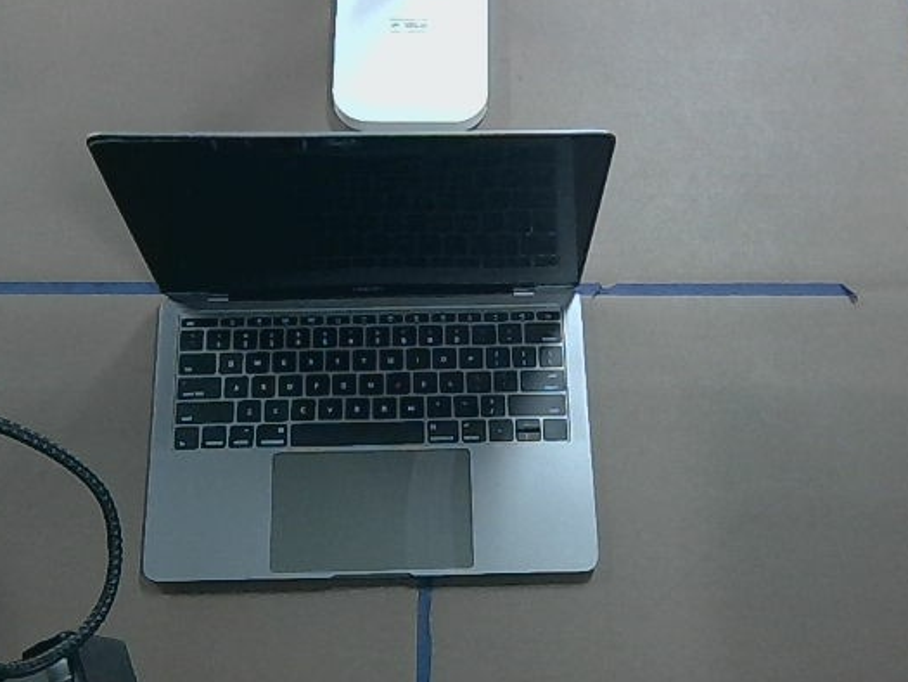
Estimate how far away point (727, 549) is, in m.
0.827
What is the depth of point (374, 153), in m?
0.933
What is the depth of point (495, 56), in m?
0.968
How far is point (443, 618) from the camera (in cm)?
81.0
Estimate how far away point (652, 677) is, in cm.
79.5
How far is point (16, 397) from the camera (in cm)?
86.2
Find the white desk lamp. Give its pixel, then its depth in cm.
(410, 12), 96.1 cm
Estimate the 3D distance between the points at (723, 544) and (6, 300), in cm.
54.6
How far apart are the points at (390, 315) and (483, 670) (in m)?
0.265
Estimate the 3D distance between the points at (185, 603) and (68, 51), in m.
0.468
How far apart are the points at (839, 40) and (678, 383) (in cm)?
33.6
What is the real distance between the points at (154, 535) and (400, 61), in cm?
40.9
